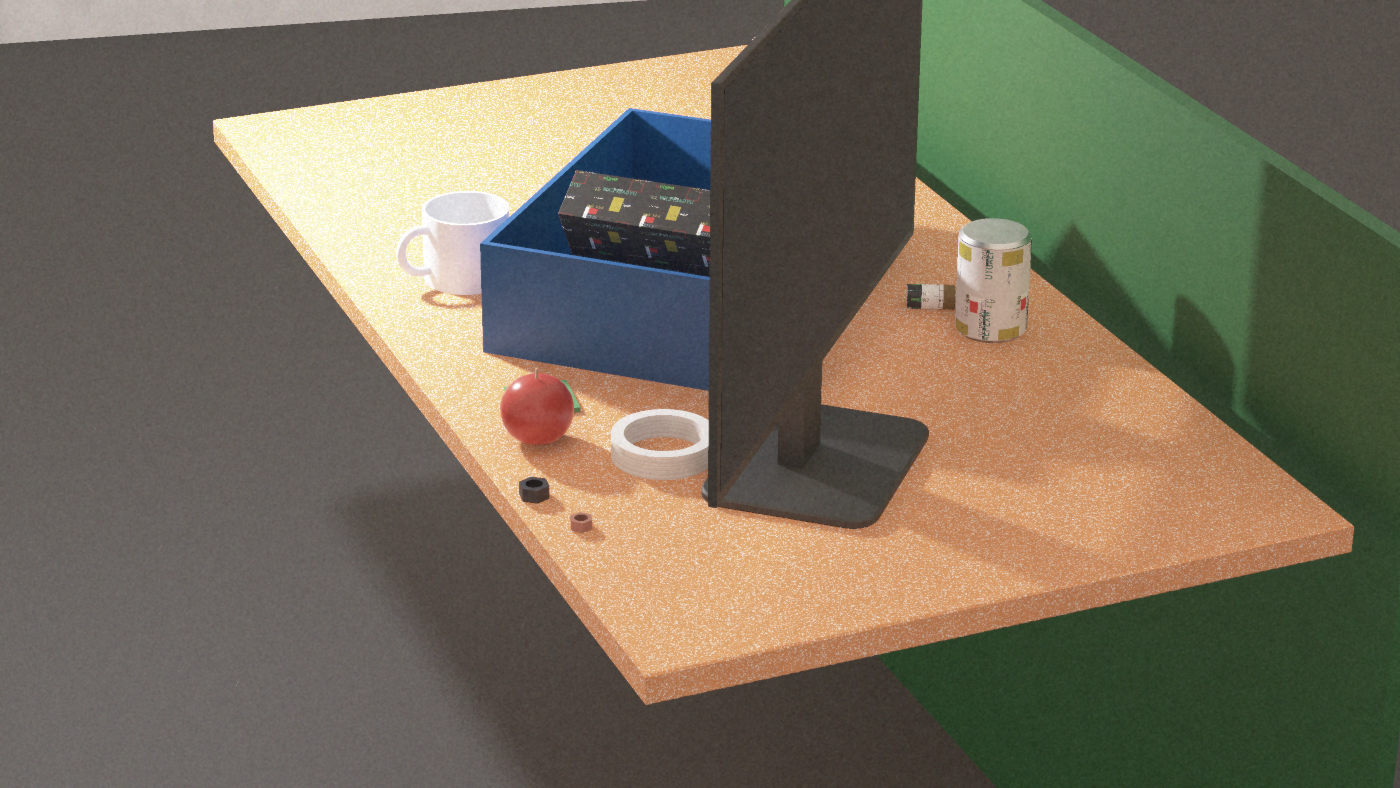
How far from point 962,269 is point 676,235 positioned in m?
0.302

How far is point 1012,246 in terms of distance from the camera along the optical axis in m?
3.234

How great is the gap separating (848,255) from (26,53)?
3.473 metres

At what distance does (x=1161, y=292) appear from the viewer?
3.301 metres

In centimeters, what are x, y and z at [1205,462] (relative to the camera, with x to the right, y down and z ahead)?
(47.9, 6.5, 304.7)

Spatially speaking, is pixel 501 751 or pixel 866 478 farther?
pixel 501 751

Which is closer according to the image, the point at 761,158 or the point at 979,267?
the point at 761,158

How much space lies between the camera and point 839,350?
3.263 m

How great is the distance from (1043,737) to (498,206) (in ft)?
3.001

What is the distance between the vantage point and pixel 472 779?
12.759 feet

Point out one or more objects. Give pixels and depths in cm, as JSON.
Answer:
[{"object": "mug", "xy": [454, 239], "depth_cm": 335.2}]

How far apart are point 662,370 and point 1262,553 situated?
635mm

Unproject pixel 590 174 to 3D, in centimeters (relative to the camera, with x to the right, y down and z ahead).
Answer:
(-11.0, -22.1, 323.8)

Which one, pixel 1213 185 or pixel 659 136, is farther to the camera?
pixel 659 136

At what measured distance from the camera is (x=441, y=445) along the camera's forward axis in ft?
15.354

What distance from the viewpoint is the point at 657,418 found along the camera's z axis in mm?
3078

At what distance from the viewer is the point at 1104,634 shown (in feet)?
11.642

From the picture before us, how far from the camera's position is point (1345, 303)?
2.983 meters
